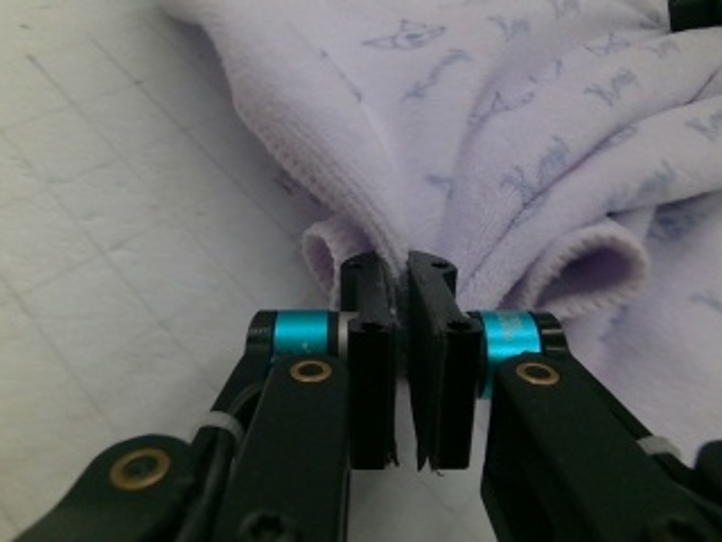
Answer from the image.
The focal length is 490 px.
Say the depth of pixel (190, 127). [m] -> 0.137 m
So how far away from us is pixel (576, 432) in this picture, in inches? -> 2.3 in
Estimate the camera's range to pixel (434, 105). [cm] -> 14.1 cm
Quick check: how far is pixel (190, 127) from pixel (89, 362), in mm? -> 72 mm
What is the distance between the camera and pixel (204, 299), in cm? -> 10.9 cm
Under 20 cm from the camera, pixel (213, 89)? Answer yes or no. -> Yes
